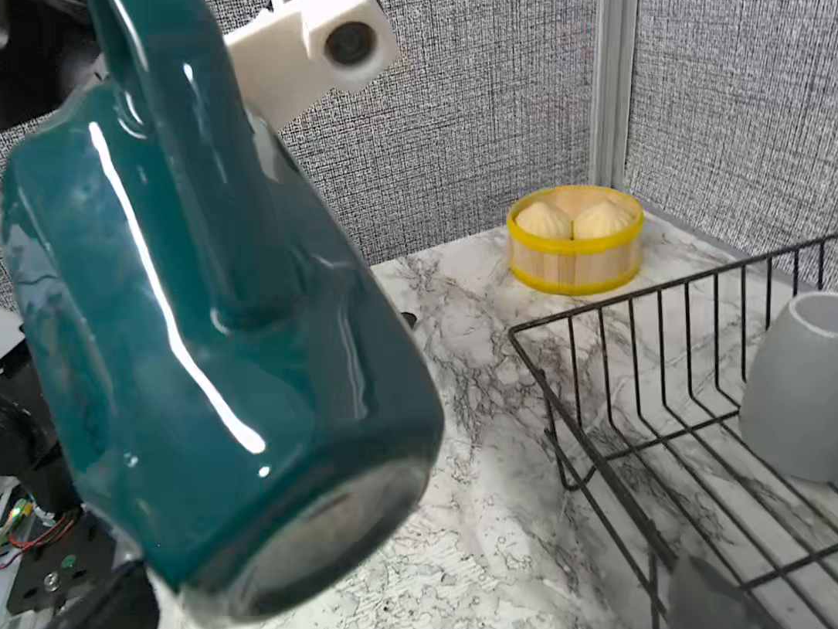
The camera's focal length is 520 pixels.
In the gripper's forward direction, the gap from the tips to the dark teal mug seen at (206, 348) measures 0.6 inches.
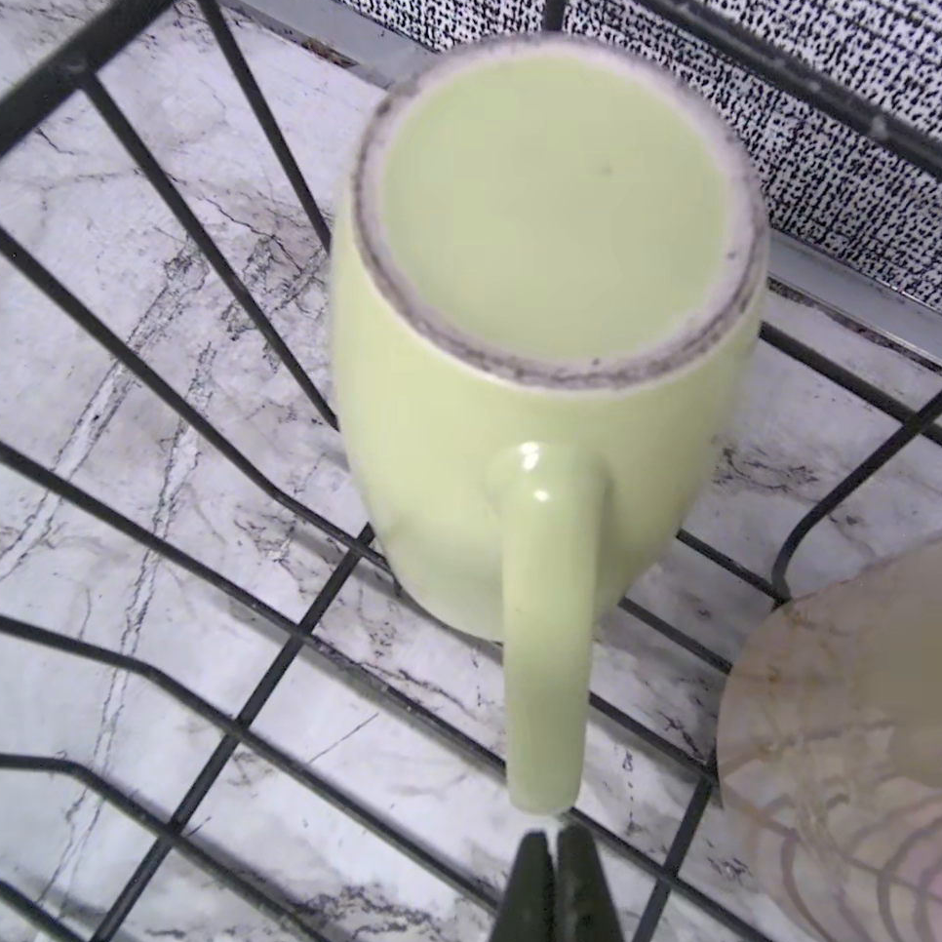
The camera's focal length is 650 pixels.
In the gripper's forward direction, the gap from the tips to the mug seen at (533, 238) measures 1.0 inches.
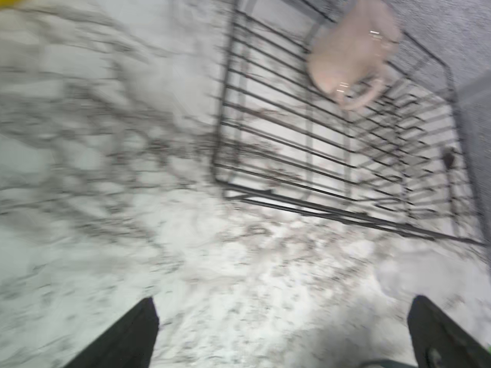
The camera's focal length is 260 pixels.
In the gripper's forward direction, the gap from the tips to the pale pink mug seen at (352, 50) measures 12.4 inches.
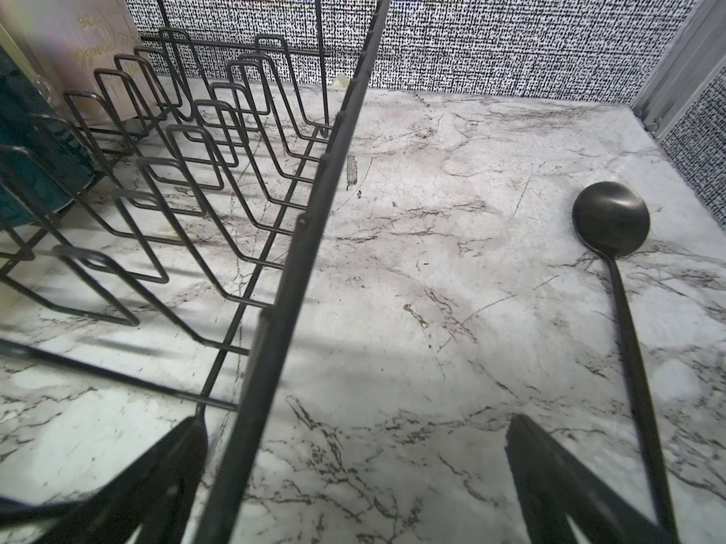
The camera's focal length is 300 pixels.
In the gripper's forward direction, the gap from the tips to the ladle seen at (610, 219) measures 5.5 inches.
